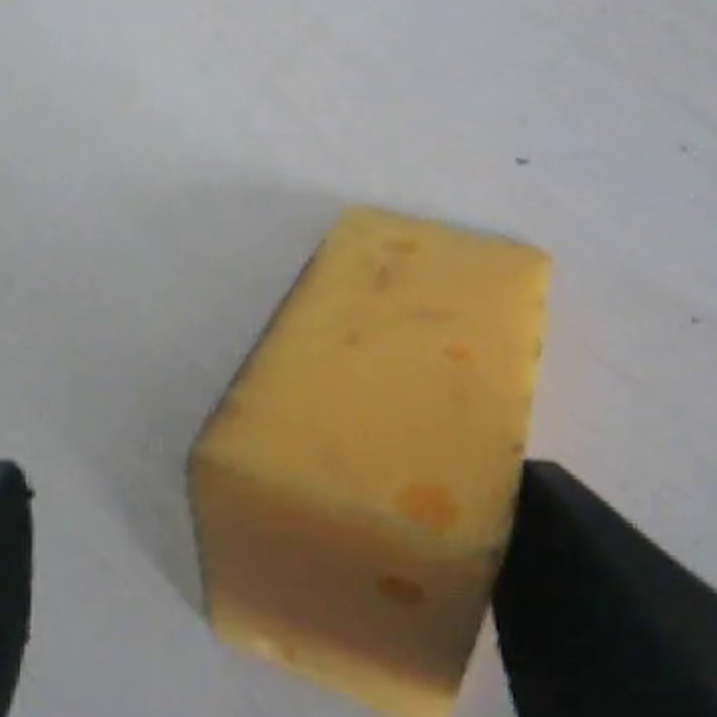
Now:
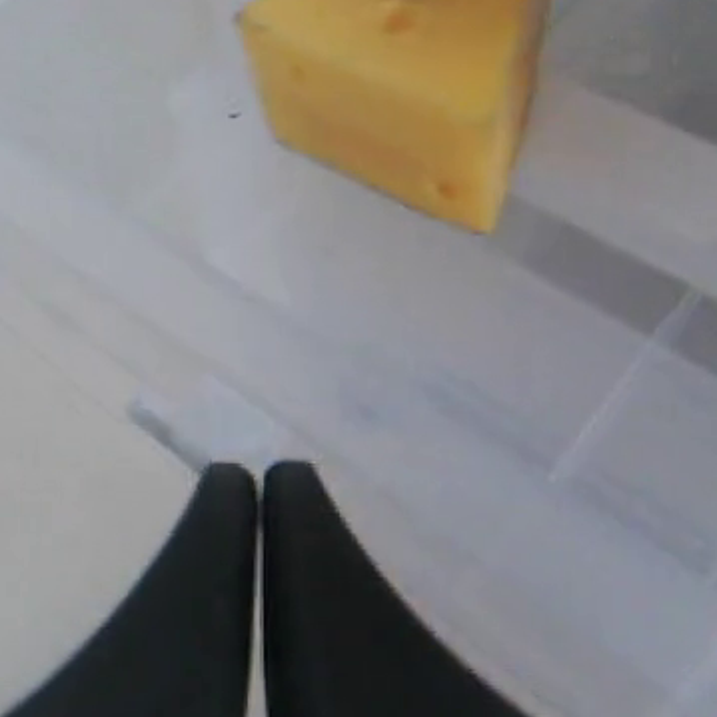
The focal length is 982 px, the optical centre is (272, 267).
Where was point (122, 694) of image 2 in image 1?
on the gripper
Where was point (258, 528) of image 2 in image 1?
on the gripper
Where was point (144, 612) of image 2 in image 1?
on the gripper
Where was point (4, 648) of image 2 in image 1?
out of view
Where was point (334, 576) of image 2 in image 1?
on the gripper
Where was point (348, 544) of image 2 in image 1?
on the gripper
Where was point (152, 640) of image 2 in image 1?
on the gripper
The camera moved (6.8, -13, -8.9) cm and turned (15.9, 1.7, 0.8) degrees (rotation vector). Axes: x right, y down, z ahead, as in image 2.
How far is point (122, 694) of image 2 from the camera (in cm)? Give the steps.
Match in image 1: it moves with the camera, so can't triangulate
Depth by eye ≈ 7.0 cm
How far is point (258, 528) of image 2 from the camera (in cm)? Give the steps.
Match in image 1: it moves with the camera, so can't triangulate
Depth by eye ≈ 10.1 cm
